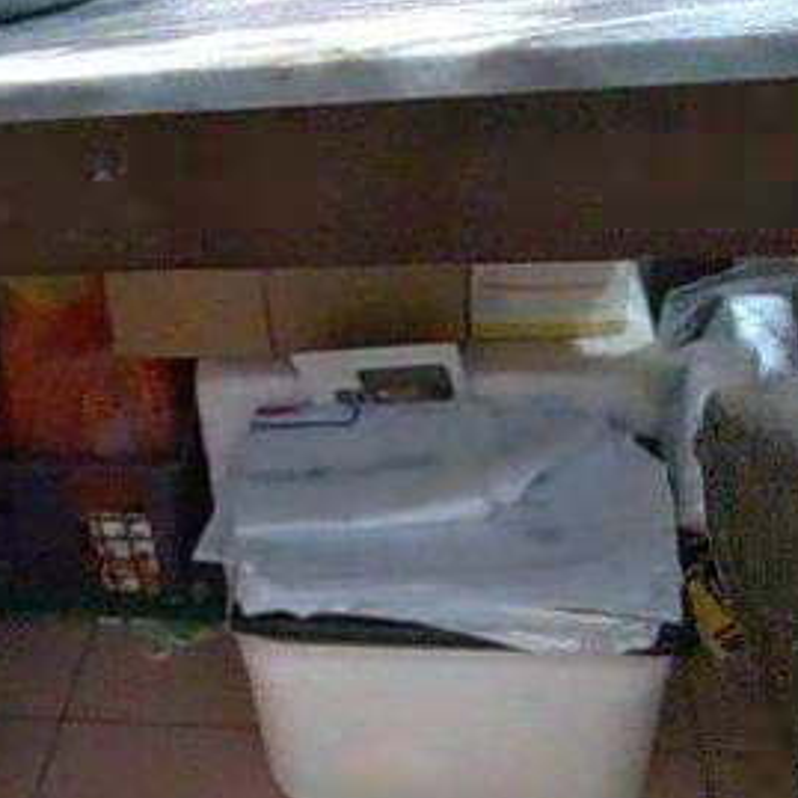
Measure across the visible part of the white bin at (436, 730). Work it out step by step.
Real size ~ 29.3 cm
Edges: (261, 722), (652, 742)
Size in pixels = sqrt((652 - 261)**2 + (742 - 722)**2) = 392 px
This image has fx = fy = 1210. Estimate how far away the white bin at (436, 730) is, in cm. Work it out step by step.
Depth = focal length * real size / size in pixels = 1210 * 29.3 / 392 = 90.4 cm
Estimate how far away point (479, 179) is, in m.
0.446
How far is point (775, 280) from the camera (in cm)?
102.3
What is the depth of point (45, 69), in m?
0.422
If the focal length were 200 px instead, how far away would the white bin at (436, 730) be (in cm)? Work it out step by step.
Depth = focal length * real size / size in pixels = 200 * 29.3 / 392 = 14.9 cm
